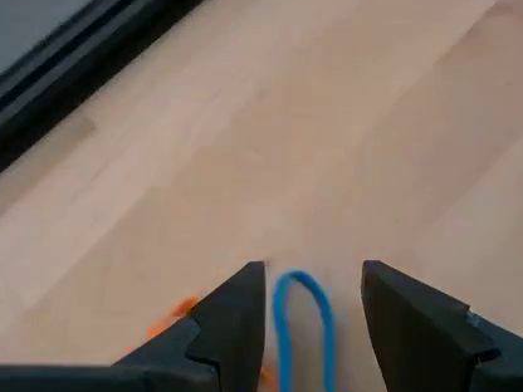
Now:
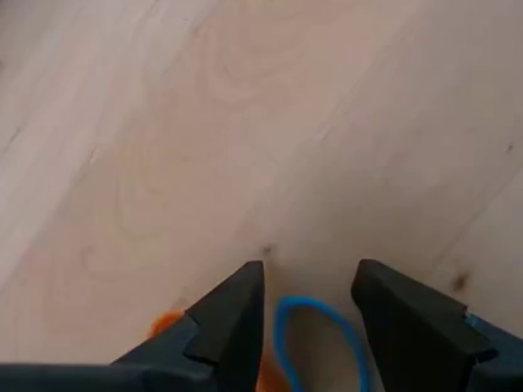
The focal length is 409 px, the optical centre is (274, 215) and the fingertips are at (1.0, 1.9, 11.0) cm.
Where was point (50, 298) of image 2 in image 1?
[100, 285]
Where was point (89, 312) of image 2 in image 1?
[129, 295]
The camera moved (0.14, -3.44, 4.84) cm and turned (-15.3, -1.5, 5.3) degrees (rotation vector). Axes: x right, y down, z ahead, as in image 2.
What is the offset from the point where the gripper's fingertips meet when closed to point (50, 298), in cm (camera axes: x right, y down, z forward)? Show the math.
Same point in image 1: (100, 285)
Lens distortion: small
Without the rotation = (100, 285) rotated by (15.3, 1.5, -5.3) degrees = (117, 190)
Shift in y = 190 - 298 = -108 px
Pixels from centre = 190 - 215 = -25 px
Depth = (focal length * move down - pixels from centre * move ahead) / shift = (409 * (-3.44) - (-25) * 4.84) / (-108) = (-1406.96 - (-121)) / (-108) = -1285.96 / (-108) = 11.9 cm
Right of the camera = (x - centre x) * depth / focal length = (50 - 274) * 11.9 / 409 = -6.5 cm
Down from the camera = (y - centre y) * depth / focal length = (298 - 215) * 11.9 / 409 = 2.4 cm
Offset = (right, down, depth) - fingertips = (-6.5, 2.4, 11.9) - (1.0, 1.9, 11.0) = (-7.5, 0.5, 0.9) cm
Is that point where the fingertips would close? no
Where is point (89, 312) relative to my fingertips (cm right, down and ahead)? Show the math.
Same point in image 1: (129, 295)
Lens distortion: small
Without the rotation = (129, 295) rotated by (15.3, 1.5, -5.3) degrees = (146, 197)
Shift in y = 197 - 312 = -115 px
Pixels from centre = 197 - 215 = -18 px
Depth = (focal length * move down - pixels from centre * move ahead) / shift = (409 * (-3.44) - (-18) * 4.84) / (-115) = (-1406.96 - (-87.12)) / (-115) = -1319.84 / (-115) = 11.5 cm
Right of the camera = (x - centre x) * depth / focal length = (89 - 274) * 11.5 / 409 = -5.2 cm
Down from the camera = (y - centre y) * depth / focal length = (312 - 215) * 11.5 / 409 = 2.7 cm
Offset = (right, down, depth) - fingertips = (-5.2, 2.7, 11.5) - (1.0, 1.9, 11.0) = (-6.2, 0.8, 0.5) cm
Is that point where the fingertips would close? no
